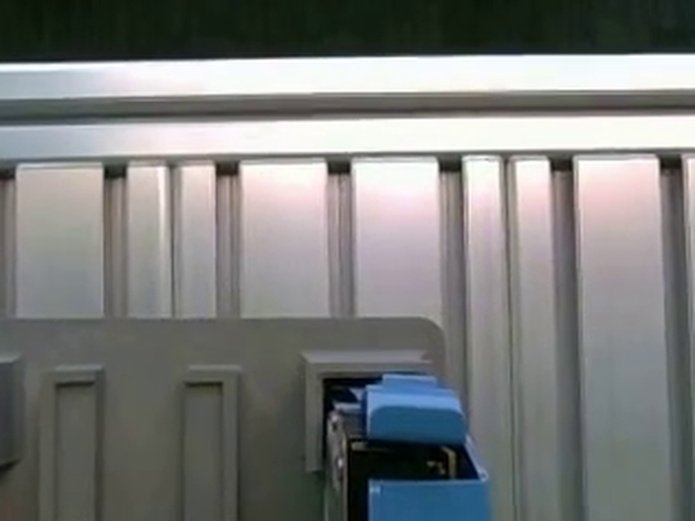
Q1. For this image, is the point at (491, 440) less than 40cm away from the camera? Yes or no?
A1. Yes.

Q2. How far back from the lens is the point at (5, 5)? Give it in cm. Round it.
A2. The point at (5, 5) sits about 113cm away.

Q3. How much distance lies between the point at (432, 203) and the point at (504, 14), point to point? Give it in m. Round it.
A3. It's about 0.90m.

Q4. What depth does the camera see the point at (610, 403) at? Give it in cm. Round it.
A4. Close to 30cm.

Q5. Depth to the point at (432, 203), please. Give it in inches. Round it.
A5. The camera is 12in from the point at (432, 203).

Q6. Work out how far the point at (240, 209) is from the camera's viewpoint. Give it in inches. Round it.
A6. 12in from the camera.

